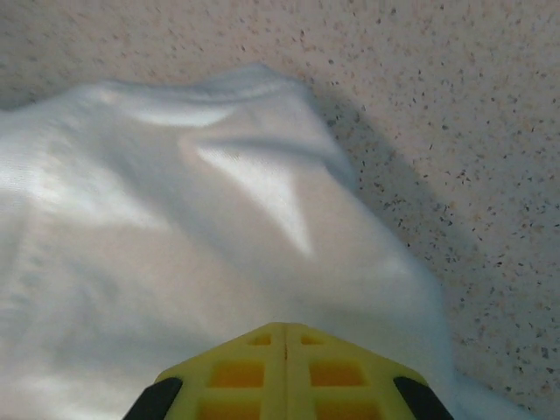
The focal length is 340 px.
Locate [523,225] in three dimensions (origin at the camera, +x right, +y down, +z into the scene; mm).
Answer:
(125, 6, 174)

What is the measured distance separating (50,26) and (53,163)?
0.145 m

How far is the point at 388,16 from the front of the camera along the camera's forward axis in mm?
204

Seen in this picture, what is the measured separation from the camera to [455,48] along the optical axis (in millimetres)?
199

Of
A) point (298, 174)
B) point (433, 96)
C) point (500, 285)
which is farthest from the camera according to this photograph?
point (433, 96)

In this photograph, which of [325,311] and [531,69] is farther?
[531,69]

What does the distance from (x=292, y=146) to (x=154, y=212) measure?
54mm

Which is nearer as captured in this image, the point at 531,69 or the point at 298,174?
the point at 298,174

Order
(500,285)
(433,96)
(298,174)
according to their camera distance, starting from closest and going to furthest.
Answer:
(298,174) → (500,285) → (433,96)

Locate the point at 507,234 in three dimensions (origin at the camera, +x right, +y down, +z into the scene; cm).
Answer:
(11.5, 1.1, 17.3)

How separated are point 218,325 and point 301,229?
0.139 feet

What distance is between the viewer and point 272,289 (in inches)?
4.67

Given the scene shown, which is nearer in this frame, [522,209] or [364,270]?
[364,270]

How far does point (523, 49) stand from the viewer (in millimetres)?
198

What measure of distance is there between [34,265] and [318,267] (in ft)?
0.311

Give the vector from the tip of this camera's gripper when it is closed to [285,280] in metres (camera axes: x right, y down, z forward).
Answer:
(0.000, -0.011, 0.027)

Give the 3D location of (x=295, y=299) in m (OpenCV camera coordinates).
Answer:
(0.005, 0.030, 0.119)

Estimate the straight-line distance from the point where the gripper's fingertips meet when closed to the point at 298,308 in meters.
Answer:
0.026

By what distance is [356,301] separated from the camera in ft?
0.390

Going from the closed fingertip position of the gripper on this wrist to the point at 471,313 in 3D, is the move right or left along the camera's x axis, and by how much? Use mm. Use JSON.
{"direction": "right", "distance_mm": 91}

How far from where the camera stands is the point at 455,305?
0.543 ft

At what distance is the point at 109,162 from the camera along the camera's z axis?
4.68 inches

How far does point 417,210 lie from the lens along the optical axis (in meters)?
0.177

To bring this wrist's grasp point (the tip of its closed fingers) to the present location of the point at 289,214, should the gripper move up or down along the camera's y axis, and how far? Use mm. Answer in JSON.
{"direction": "up", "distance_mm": 34}

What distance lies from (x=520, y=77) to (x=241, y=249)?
0.191 metres

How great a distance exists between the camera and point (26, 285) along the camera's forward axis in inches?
4.33

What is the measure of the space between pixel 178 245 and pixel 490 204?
15.7cm
